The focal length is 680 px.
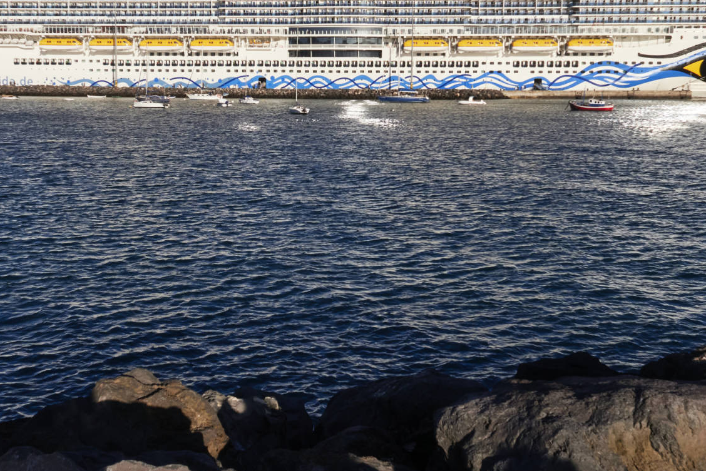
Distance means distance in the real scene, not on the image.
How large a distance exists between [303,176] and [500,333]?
69.3 feet

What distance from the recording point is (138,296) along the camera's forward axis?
17.5 meters

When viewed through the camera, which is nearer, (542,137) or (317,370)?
(317,370)

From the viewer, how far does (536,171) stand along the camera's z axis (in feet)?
128

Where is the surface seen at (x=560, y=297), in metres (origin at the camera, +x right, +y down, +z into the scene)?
(5.44, 1.60, 18.66)

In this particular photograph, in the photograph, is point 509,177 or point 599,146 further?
point 599,146

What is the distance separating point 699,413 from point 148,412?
6.39 meters

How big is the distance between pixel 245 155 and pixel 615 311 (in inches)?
1138

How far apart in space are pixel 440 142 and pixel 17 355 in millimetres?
41186

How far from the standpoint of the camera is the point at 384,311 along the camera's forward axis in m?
17.2

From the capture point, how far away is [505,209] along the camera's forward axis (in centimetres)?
2899

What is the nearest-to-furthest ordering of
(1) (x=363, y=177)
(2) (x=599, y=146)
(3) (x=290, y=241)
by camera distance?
(3) (x=290, y=241) < (1) (x=363, y=177) < (2) (x=599, y=146)

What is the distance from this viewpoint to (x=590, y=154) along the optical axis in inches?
1831

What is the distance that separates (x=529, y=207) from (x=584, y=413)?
23.8m

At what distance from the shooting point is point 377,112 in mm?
79078

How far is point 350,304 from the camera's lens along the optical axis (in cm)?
1755

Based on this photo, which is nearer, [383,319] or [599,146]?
[383,319]

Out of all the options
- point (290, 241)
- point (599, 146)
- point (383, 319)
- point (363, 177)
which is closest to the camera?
point (383, 319)

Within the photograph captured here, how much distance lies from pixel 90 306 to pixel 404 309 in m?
7.82

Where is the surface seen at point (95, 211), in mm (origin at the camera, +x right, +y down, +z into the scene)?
(-10305, -948, 26618)

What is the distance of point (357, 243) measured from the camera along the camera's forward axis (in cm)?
2313

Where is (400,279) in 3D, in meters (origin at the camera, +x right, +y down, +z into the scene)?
(1.32, 1.22, 19.52)

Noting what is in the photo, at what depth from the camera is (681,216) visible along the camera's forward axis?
94.1ft
